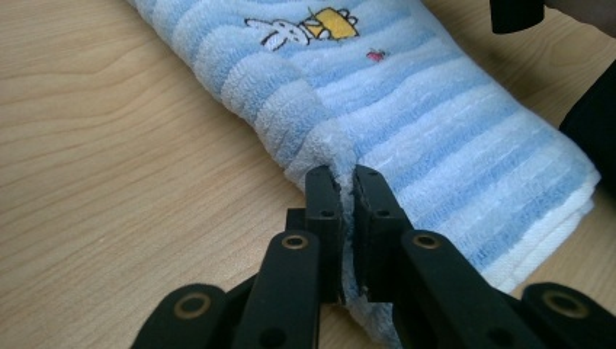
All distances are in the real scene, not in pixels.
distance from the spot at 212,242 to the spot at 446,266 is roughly 7.8cm
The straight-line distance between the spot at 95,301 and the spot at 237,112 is 7.3cm.
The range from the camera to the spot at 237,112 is 10.5cm.
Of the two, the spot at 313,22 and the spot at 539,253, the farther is the spot at 313,22.
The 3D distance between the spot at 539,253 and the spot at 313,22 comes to 13.0cm.
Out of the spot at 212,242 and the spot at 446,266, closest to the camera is the spot at 446,266.
